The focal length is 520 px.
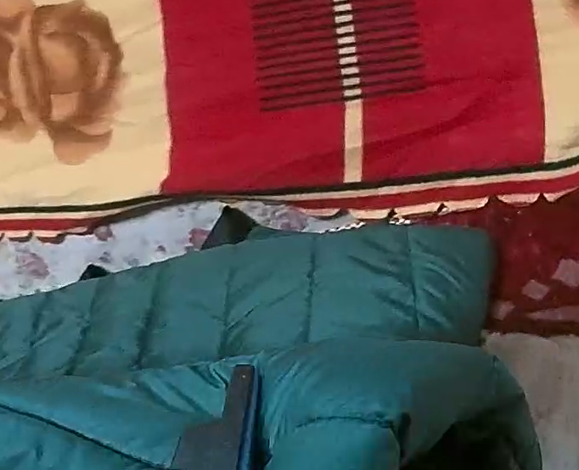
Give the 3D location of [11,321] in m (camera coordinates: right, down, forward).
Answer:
(-0.194, 0.060, 0.327)

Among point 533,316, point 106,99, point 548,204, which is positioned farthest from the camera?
point 106,99

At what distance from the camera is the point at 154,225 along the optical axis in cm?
42.1

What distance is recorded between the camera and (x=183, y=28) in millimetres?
368

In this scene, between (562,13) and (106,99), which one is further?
(106,99)

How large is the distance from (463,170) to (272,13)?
174mm

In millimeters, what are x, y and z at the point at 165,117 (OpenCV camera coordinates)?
(-94, -89, 385)

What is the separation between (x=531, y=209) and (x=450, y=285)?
127 millimetres

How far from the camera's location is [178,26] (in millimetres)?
369

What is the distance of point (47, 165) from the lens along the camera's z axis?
16.58 inches

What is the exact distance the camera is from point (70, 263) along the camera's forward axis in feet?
1.481

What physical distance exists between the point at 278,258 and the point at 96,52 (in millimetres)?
240

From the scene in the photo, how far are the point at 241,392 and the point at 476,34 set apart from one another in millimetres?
306

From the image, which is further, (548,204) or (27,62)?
(27,62)

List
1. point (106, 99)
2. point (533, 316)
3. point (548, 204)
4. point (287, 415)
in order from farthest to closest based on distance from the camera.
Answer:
point (106, 99) → point (548, 204) → point (533, 316) → point (287, 415)

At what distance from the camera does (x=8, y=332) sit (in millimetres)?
320

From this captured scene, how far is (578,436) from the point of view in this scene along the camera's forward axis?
0.713 ft

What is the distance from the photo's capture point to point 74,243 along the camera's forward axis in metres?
0.441

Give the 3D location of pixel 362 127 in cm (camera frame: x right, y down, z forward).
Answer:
(5.0, -7.3, 35.3)

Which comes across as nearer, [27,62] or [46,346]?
[46,346]

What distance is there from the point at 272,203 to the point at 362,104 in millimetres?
98

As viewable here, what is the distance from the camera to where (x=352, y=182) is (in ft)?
1.197

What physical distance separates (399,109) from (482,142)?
61 millimetres
